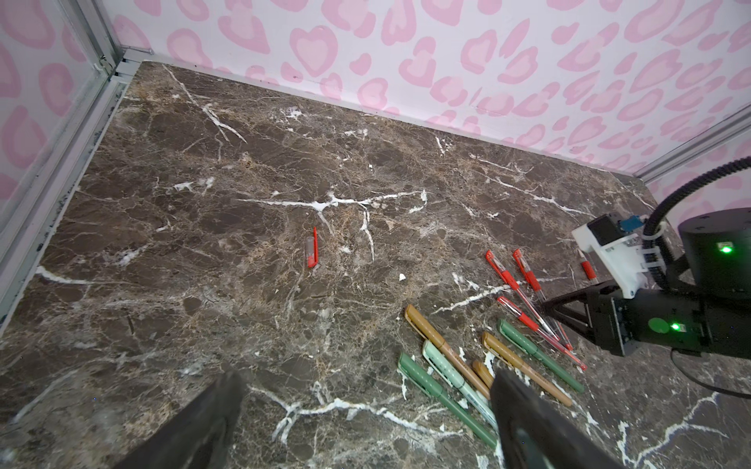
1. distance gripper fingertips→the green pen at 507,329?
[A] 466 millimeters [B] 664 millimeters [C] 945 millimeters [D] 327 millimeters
[D]
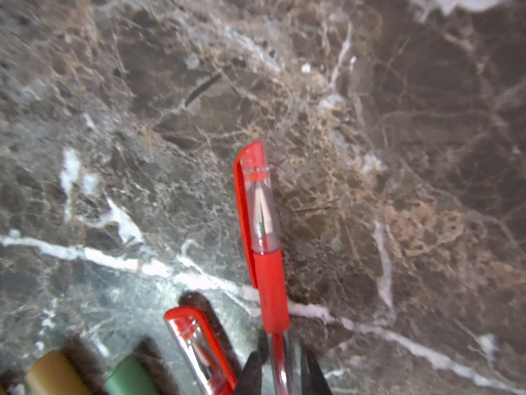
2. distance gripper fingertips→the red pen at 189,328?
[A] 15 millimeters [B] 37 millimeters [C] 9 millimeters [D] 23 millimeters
[B]
